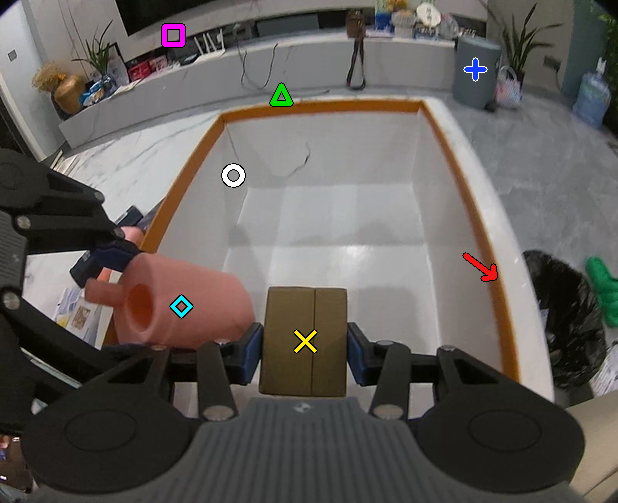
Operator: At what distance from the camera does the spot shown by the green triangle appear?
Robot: About 1499 millimetres.
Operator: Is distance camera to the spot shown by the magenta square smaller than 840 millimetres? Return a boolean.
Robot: False
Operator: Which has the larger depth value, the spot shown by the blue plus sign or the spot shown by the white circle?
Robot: The spot shown by the blue plus sign.
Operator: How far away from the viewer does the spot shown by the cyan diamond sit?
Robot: About 139 millimetres.
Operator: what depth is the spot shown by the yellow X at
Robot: About 129 millimetres.
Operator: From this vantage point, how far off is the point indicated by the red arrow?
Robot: About 135 millimetres.
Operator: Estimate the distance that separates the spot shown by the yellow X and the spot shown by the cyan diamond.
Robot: About 65 millimetres.
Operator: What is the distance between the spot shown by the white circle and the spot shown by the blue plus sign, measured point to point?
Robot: About 1464 millimetres.
